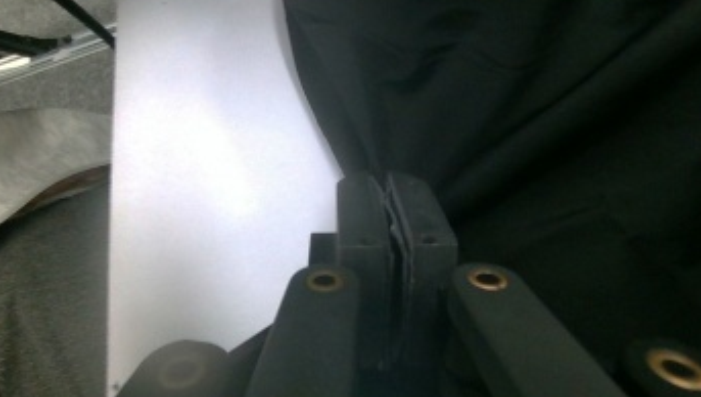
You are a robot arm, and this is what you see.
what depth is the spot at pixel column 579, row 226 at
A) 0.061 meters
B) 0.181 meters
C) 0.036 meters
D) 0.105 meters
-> D
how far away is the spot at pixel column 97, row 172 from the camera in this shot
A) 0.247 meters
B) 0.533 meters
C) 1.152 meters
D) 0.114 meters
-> A
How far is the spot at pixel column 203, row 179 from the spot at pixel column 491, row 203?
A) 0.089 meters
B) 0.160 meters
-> A
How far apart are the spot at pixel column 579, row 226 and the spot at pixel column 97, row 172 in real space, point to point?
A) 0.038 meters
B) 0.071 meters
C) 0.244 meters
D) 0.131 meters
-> C
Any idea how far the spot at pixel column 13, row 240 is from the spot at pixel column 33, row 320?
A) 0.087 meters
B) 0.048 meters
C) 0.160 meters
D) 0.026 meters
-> B
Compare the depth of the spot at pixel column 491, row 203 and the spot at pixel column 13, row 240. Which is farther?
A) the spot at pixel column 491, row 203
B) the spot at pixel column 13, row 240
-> B
